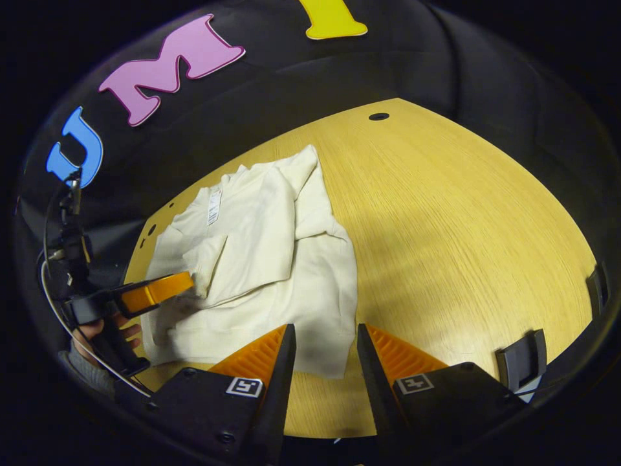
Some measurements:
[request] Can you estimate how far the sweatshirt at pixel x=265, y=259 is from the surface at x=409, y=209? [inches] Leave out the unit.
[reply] 8
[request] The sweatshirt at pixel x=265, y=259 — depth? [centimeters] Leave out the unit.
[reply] 26
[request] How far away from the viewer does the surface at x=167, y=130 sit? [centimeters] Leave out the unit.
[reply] 42
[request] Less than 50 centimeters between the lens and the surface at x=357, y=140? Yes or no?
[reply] Yes.
